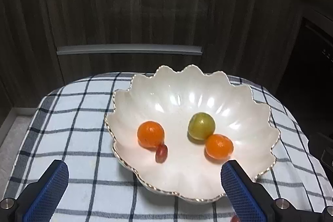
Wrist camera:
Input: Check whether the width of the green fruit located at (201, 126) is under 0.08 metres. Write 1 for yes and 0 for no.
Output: 1
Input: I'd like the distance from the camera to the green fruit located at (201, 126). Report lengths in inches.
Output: 12.5
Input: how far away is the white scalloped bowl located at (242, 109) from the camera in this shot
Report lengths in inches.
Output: 14.1
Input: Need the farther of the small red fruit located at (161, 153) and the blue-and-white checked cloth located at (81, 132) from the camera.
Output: blue-and-white checked cloth
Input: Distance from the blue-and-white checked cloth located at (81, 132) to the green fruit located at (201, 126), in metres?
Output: 0.213
